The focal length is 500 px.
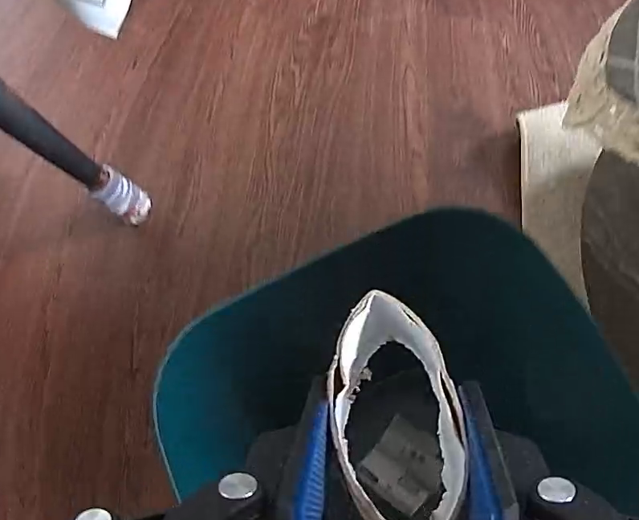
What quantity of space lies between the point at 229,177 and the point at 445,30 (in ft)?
1.388

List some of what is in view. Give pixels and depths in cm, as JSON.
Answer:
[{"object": "teal trash bin", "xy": [559, 348], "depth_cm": 25.7}, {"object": "squashed cardboard tube", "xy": [395, 428], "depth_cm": 45.2}, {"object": "wooden floor", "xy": [319, 59], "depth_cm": 72.5}]

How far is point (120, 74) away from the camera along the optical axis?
2.559 ft

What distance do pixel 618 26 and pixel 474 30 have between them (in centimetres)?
57.8

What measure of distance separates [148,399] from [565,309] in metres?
0.459

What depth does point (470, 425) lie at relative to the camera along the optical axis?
0.097 m

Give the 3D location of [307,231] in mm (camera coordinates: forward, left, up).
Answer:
(594, 14, 35)

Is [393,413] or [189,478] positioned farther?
[393,413]

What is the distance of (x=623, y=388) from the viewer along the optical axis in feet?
0.679

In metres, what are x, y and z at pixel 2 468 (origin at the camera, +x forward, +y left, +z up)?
(0.510, 0.429, -0.264)

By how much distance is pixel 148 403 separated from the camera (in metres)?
0.528

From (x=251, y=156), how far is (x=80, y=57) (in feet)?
1.614

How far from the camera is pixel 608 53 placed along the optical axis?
22.1cm

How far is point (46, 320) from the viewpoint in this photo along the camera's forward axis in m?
0.591

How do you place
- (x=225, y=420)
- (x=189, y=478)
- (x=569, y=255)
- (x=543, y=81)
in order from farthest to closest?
(x=543, y=81) > (x=569, y=255) > (x=225, y=420) > (x=189, y=478)

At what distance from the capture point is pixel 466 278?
30.9cm

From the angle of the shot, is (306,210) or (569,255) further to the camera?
(306,210)

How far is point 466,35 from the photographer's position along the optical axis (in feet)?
2.353
